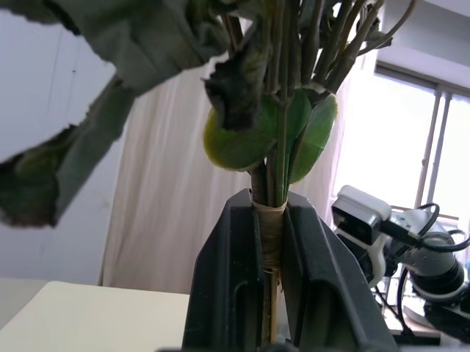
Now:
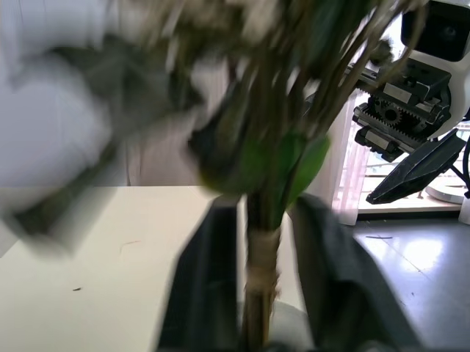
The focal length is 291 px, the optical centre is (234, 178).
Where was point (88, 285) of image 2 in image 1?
out of view
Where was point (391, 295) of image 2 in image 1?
on the gripper
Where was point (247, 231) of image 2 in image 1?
on the gripper
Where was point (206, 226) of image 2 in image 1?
on the gripper
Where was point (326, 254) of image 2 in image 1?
on the gripper
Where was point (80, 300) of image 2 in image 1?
out of view
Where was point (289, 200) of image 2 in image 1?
on the gripper
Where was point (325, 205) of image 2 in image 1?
on the gripper
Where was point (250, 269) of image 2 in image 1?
on the gripper
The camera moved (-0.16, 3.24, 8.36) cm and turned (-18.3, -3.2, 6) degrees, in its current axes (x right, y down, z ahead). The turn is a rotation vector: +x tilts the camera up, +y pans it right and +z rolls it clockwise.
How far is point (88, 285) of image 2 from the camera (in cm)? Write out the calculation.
Same point in image 1: out of view, so can't triangulate
Depth by eye ≈ 31.7 cm
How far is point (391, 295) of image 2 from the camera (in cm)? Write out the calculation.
Same point in image 1: it moves with the camera, so can't triangulate
Depth by eye ≈ 6.4 cm
